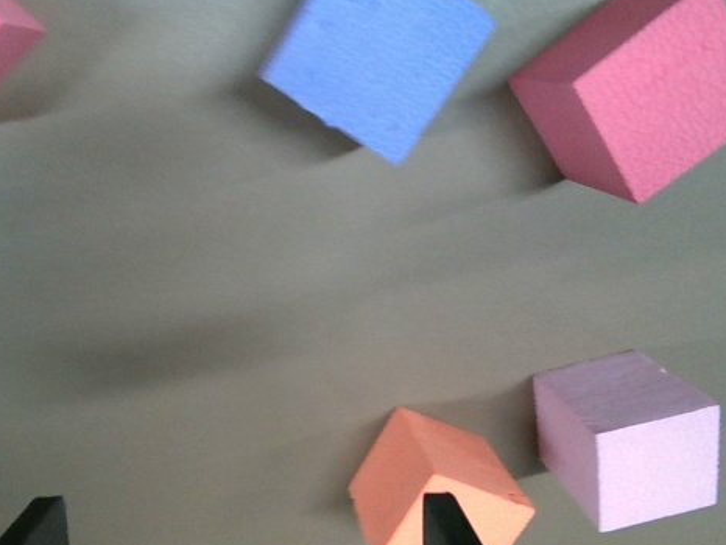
Fingertip proximity: the purple block near (628,433) or the orange block near (419,453)? Reply in plain English. Answer: My pick is the orange block.
How much higher or lower than the tool line is the pink block near (648,86), as seen by the wrist camera? Report lengths in mm. Reply in plain English. Answer: About 126 mm up.
How far ahead of the fingertips, along the approach axis, is the pink block near (648,86)? Report lengths in mm. Reply in plain English. Answer: 74 mm forward.
What lateral offset separates the pink block near (648,86) from the gripper's fingertips? Report lengths in mm. Reply in plain English. Answer: Roughly 147 mm right.
